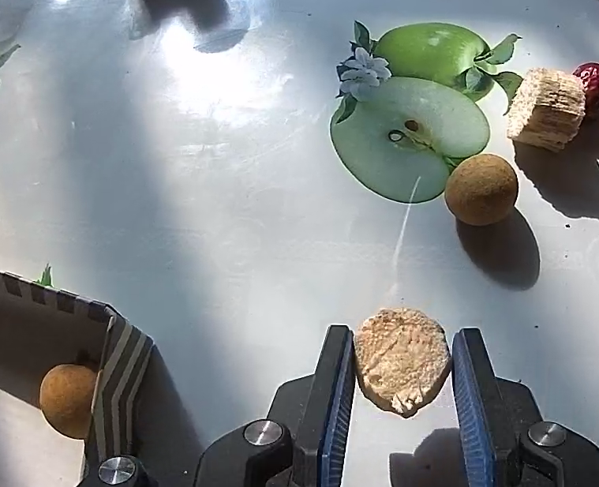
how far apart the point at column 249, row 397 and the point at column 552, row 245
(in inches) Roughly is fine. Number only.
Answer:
5
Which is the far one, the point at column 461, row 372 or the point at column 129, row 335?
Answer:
point at column 129, row 335
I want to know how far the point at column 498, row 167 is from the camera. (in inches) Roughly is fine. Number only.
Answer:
6
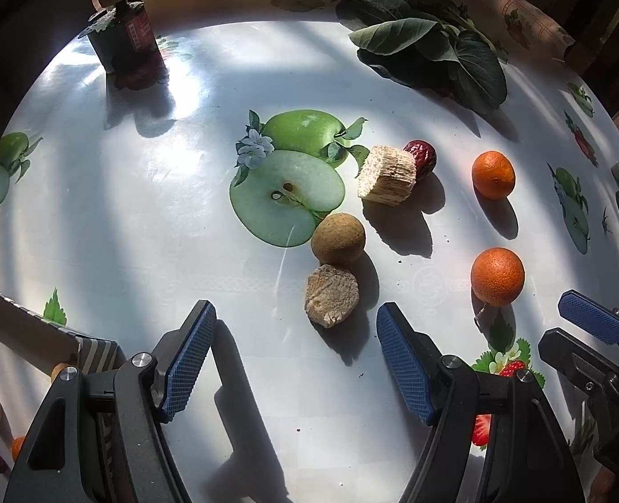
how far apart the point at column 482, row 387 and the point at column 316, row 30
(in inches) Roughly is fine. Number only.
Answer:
11
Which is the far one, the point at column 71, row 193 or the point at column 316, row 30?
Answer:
point at column 316, row 30
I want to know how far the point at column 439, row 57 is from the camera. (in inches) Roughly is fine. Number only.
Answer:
6
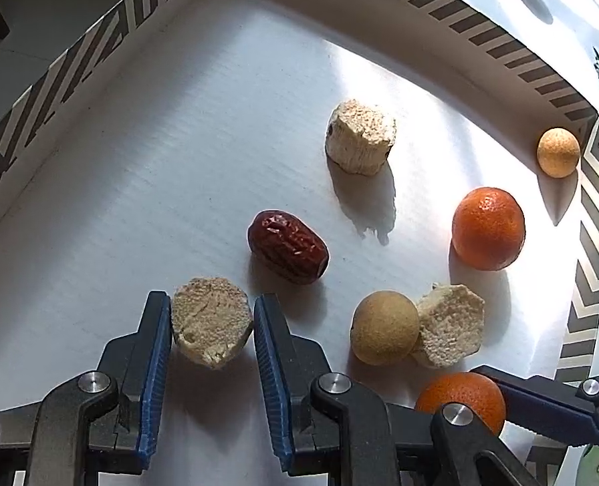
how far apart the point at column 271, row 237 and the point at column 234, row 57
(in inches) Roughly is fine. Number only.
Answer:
4
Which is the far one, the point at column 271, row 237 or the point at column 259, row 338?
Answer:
point at column 271, row 237
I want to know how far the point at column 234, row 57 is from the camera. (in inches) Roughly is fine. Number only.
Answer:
7
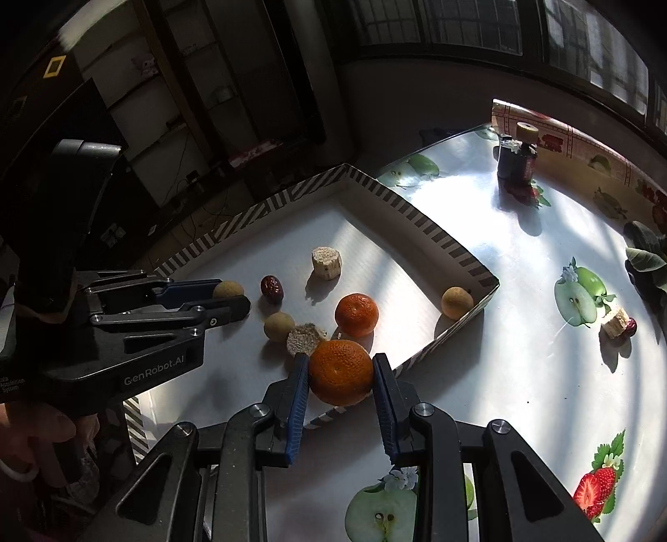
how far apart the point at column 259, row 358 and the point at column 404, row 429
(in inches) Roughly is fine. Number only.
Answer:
6
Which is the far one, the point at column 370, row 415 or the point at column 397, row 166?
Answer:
point at column 397, row 166
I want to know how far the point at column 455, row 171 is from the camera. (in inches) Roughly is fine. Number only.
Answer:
12
